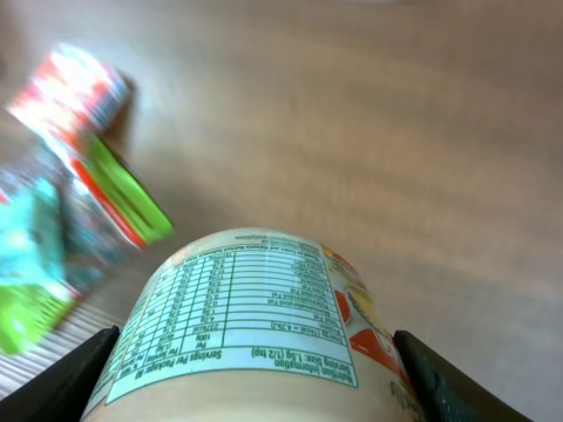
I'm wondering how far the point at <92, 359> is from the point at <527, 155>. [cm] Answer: 32.8 cm.
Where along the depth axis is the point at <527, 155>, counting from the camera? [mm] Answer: 301 mm.
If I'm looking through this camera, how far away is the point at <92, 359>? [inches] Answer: 2.9 in.
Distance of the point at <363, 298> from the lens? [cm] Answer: 8.5 cm.
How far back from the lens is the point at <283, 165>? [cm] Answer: 31.3 cm.
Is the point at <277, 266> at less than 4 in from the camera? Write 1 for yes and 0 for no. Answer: 1
